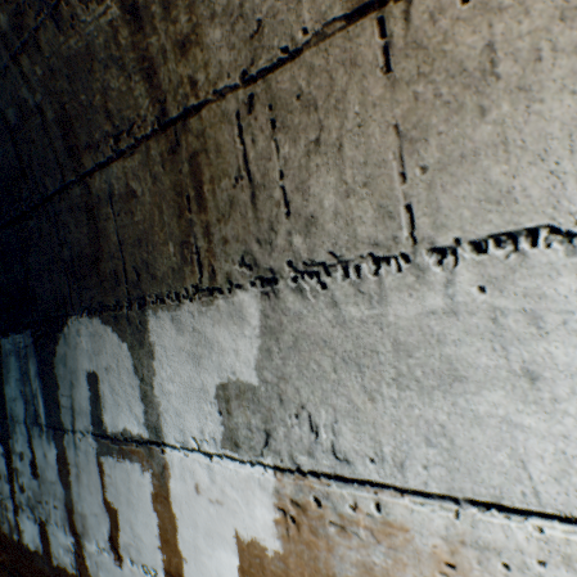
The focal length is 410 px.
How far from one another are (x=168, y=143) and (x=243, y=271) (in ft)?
1.03

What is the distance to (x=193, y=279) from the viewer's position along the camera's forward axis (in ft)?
2.76

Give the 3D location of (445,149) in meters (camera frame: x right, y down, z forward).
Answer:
(0.20, -0.17, 0.52)

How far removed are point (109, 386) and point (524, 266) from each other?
1.00m

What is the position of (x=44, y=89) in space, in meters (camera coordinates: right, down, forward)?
(-0.59, -0.48, 1.06)

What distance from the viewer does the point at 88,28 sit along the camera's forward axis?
0.90 metres

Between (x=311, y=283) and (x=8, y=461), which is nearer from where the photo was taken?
(x=311, y=283)

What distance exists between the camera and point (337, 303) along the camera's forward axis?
63 centimetres

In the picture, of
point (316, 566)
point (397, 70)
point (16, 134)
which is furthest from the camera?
point (16, 134)

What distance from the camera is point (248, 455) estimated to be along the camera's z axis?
0.77 m

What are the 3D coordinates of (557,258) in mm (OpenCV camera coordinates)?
(299, -32, 451)

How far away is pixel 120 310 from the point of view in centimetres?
102

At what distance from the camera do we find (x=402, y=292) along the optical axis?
0.57 meters

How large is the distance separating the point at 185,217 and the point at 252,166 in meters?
0.20

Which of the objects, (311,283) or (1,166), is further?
(1,166)

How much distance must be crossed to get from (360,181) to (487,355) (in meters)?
0.29

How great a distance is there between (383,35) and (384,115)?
0.10 meters

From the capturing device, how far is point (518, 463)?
1.57ft

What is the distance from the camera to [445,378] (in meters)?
0.53

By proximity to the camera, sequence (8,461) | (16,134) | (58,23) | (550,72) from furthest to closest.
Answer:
(8,461) > (16,134) > (58,23) > (550,72)

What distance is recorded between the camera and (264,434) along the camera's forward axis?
2.43 feet

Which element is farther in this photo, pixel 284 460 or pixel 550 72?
pixel 284 460

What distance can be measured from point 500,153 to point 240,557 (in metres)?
0.84
